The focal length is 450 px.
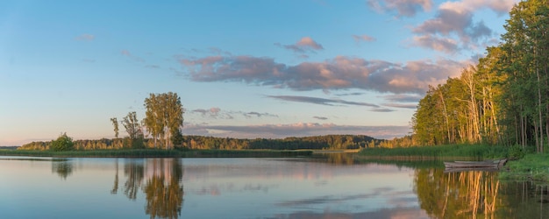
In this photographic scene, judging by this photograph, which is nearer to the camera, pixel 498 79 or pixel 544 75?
pixel 544 75

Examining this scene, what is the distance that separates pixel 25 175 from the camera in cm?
3206

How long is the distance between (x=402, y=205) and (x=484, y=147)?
122 feet

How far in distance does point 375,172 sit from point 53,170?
27.1 meters

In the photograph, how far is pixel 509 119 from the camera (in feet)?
150

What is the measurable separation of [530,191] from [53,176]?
28.9m

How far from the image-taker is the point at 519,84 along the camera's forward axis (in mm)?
38469

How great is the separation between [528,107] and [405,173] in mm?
12496

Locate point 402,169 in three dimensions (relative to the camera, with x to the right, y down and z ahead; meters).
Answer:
(11.57, 5.45, 40.91)

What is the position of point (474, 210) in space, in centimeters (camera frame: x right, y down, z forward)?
(675, 343, 1526)

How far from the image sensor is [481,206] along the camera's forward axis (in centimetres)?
1623

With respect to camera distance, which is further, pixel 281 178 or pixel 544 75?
pixel 544 75

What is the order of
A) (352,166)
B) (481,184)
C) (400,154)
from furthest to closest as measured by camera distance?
(400,154), (352,166), (481,184)

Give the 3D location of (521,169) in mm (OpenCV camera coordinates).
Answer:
(15571, 3789, 28453)

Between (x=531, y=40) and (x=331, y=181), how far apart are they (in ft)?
78.6

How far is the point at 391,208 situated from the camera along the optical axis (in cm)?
1641

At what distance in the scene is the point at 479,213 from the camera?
1462 centimetres

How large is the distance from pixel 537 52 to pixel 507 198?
2566cm

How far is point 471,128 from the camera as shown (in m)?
65.7

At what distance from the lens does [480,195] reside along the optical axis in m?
19.4

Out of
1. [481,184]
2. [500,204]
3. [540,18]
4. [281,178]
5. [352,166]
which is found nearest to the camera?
[500,204]

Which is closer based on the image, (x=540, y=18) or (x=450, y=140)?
(x=540, y=18)

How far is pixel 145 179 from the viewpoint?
95.6 feet
